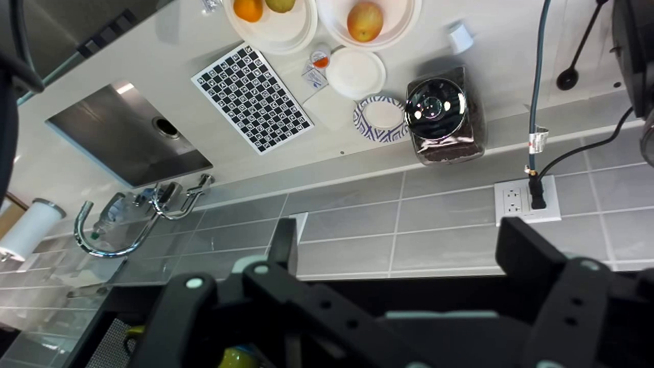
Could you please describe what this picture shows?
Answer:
A kitchen counter is seen at a tilted angle, with a metal sink and faucet, plates of fruit, a black-and-white patterned board, a dark-lidded clear container and a wall outlet on grey tiles, with black gripper parts at the bottom edge.
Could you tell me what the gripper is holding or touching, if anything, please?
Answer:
The gripper doesn't appear to be holding or touching anything.
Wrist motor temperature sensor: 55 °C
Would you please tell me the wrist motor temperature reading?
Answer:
The wrist motor temperature reads 55 °C.
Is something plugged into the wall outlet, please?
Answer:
Yes, a black plug is in the outlet.
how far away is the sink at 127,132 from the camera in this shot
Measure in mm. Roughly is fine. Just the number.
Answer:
1304
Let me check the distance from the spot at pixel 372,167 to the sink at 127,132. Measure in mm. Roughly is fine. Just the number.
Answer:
872
